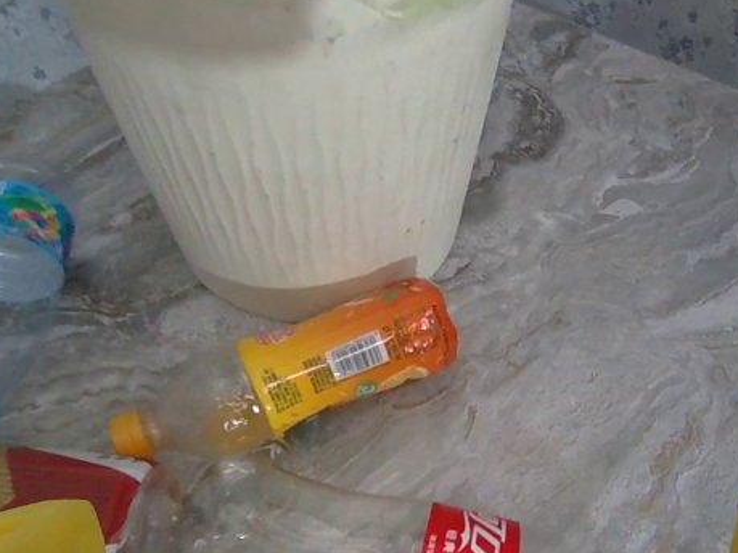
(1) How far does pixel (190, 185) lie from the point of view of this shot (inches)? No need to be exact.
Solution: It's roughly 14in from the lens.
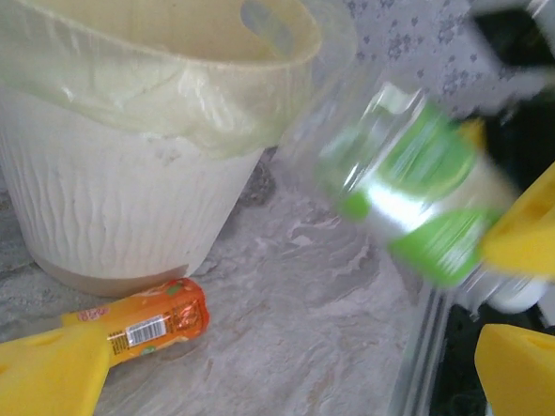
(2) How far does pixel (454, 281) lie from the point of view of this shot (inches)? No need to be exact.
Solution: It's roughly 7in from the lens.
